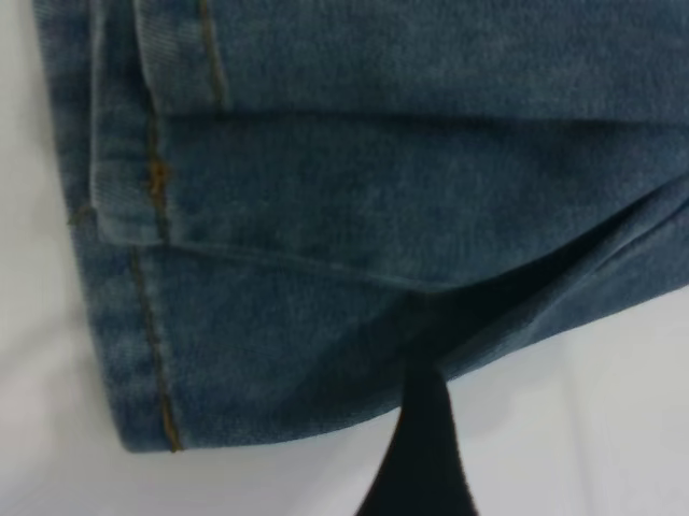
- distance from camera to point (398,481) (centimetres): 8.8
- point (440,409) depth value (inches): 4.3
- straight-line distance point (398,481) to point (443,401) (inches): 0.9
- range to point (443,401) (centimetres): 10.9
